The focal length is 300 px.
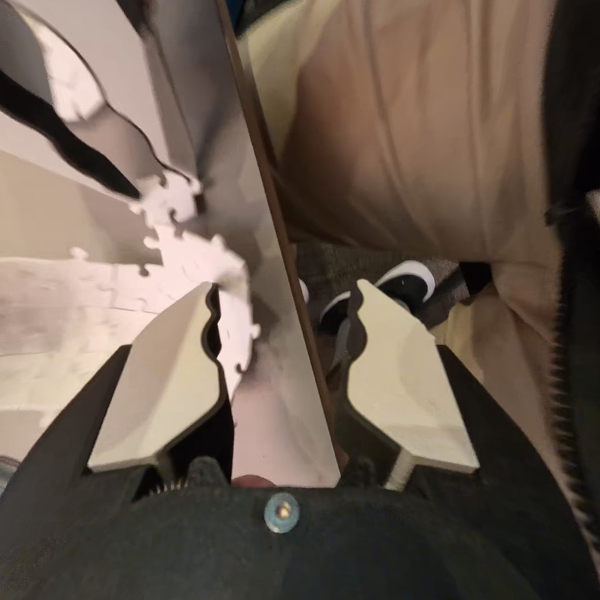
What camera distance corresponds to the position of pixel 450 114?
0.177 metres

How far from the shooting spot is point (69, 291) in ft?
0.447

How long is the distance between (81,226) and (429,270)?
26.24 inches

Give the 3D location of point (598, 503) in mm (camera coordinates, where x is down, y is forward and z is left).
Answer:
(85, 128, -123)

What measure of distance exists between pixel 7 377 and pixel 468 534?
17.4 cm

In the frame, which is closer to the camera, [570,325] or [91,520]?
[91,520]

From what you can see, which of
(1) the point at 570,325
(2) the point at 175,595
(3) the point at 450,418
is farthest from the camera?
(1) the point at 570,325

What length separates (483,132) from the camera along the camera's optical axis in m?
0.174

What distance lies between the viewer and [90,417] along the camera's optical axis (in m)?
0.065

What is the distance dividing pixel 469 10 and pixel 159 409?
228 millimetres

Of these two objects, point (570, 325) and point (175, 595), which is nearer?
point (175, 595)

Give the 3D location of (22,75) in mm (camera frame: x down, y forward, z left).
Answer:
(-83, 106, 103)

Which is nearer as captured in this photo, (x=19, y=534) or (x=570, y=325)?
(x=19, y=534)

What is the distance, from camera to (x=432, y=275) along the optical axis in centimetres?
75.1

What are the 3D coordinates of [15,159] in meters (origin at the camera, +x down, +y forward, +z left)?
(-0.079, 0.159, 0.160)

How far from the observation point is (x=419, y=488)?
2.31 inches

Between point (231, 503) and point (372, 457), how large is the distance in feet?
0.111

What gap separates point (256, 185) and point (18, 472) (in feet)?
0.434

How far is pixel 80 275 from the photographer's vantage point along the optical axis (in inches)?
5.45

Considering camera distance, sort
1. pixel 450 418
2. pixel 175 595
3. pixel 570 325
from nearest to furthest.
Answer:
pixel 175 595 → pixel 450 418 → pixel 570 325

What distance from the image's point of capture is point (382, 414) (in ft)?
0.229

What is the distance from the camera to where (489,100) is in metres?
0.166

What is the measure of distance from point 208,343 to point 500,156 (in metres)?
0.189
